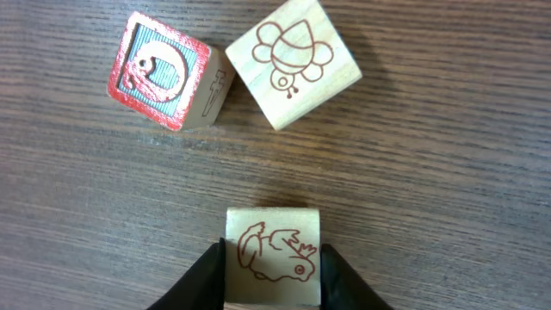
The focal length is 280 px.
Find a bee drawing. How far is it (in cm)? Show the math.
Location: (293, 59)
Endpoints: (270, 21), (312, 81)
Size in pixels = sqrt((312 - 270)^2 + (81 - 21)^2) = 73 px
Real size ≈ 2.1 cm
Depth = focal length * real size / size in pixels = 280 * 2.1 / 73 = 8.1 cm
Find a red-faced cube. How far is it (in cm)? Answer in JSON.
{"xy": [159, 71], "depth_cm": 9.0}
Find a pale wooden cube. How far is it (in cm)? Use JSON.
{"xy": [273, 257], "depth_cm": 9.2}
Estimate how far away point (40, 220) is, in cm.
14.7
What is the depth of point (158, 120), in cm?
9.2
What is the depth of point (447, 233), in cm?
11.3
